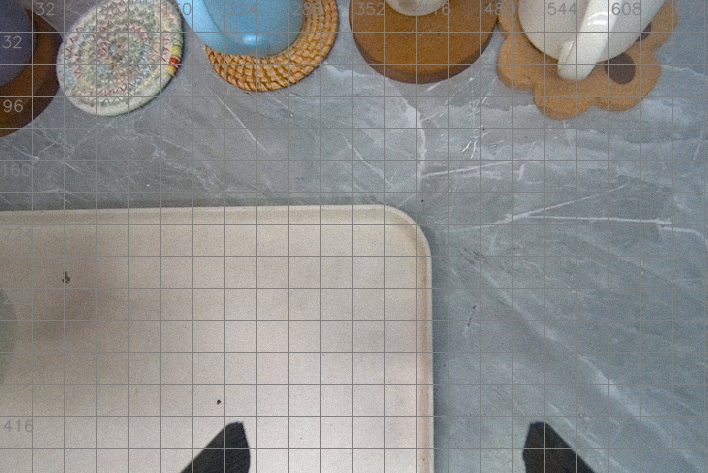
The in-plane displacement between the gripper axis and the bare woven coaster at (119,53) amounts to 21.4 cm to the left and 8.8 cm up.
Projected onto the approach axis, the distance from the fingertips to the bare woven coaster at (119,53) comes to 25.3 cm.
